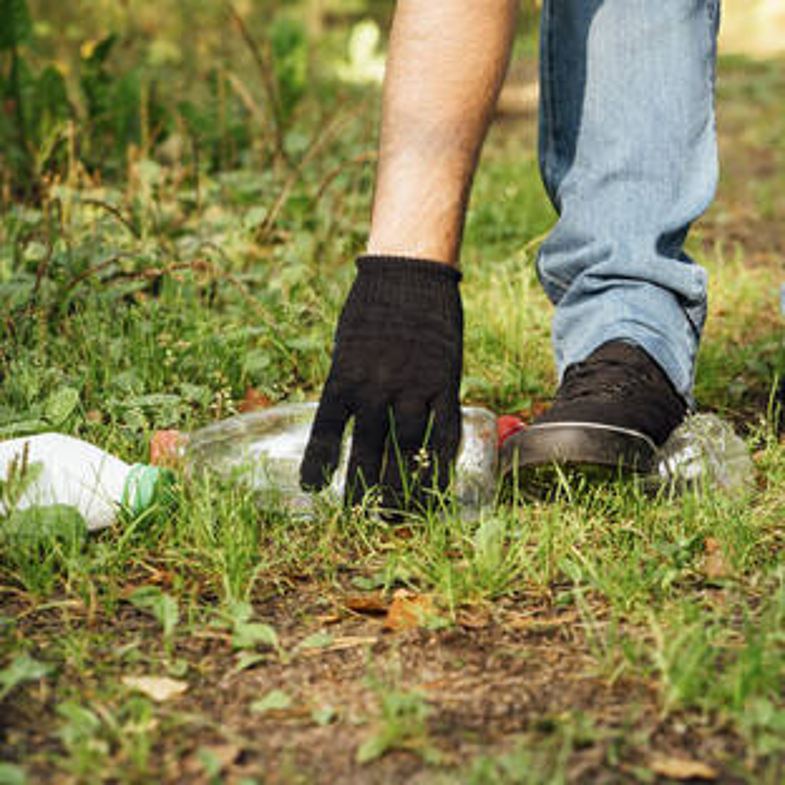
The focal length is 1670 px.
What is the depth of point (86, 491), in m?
1.350
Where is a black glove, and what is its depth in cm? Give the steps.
Pixel: (393, 383)
Endpoints: (383, 506), (411, 260)
Apparent size = √((411 - 383)² + (506 - 260)²) = 248 px
Physical size ≈ 19.9 cm
Distance = focal length · physical size / apparent size = 1670 · 19.9 / 248 = 134.0 cm
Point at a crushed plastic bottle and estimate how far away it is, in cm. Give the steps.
Pixel: (283, 454)
Endpoints: (152, 449), (496, 466)
Apparent size = √((496 - 152)² + (466 - 449)²) = 344 px
Physical size ≈ 30.1 cm
Distance = focal length · physical size / apparent size = 1670 · 30.1 / 344 = 146.1 cm
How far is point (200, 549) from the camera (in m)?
1.295
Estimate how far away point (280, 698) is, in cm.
114.6
